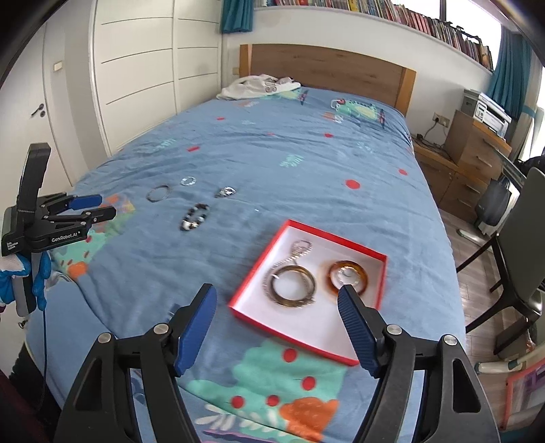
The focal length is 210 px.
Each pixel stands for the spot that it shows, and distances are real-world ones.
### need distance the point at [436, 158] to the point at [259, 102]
Looks like 134.4 cm.

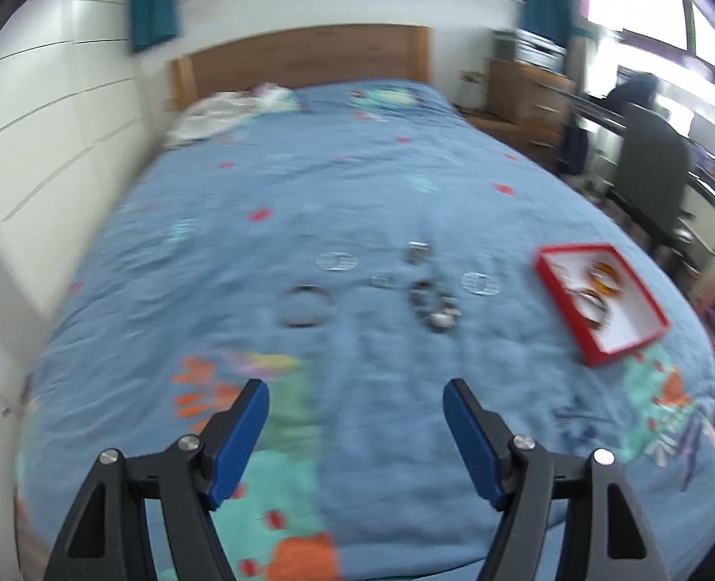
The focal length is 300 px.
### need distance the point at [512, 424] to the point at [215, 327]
Looks like 37.7 cm.

